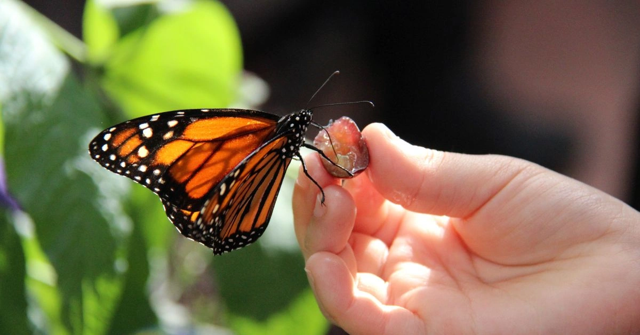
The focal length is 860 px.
How far from the camera would you say the pink fruit piece is?
1. 21.5 cm 2. 5.8 cm 3. 9.0 cm 4. 13.9 cm

1

What's the depth to the monarch butterfly?
1. 36.3 cm 2. 21.0 cm

2

Depth of the spot at [65, 82] from the viewer?
1. 9.9 cm 2. 21.9 cm 3. 6.6 cm 4. 14.7 cm

2

Let me know the depth of the spot at [319, 186].
1. 4.7 cm 2. 9.9 cm 3. 43.7 cm 4. 20.8 cm

4

At what distance from the camera does the spot at [461, 165] appear?
1. 21.6 cm 2. 14.1 cm 3. 9.3 cm

1

Distance of the spot at [419, 288] from the lens?
1. 6.0 cm 2. 11.3 cm 3. 3.2 cm 4. 21.1 cm

4

